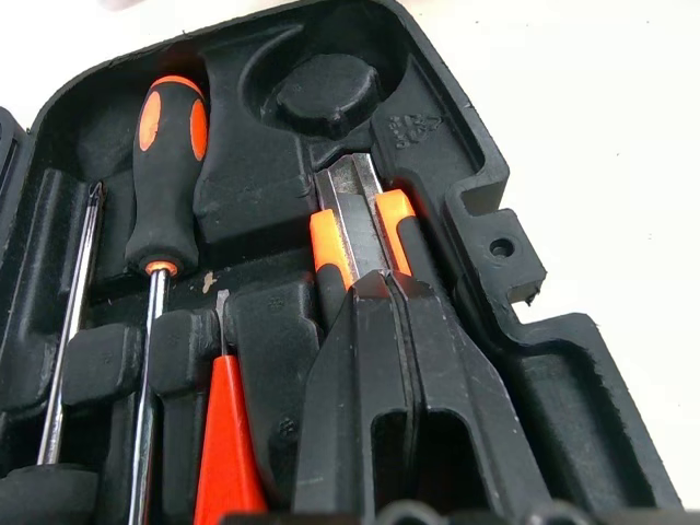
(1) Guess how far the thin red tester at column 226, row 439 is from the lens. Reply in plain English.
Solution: Looking through the camera, the thin red tester at column 226, row 439 is about 87 mm away.
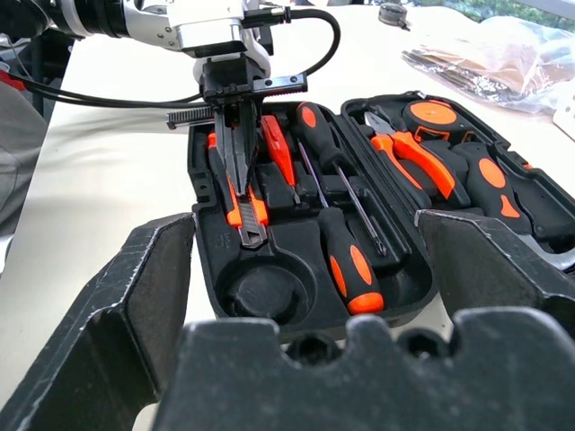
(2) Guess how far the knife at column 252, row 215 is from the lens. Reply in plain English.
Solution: Looking through the camera, the knife at column 252, row 215 is about 245 mm away.
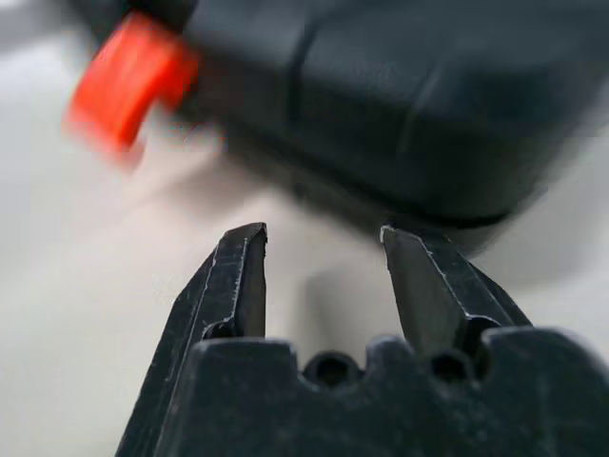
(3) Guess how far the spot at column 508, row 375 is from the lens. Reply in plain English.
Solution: Looking through the camera, the spot at column 508, row 375 is about 53 mm away.
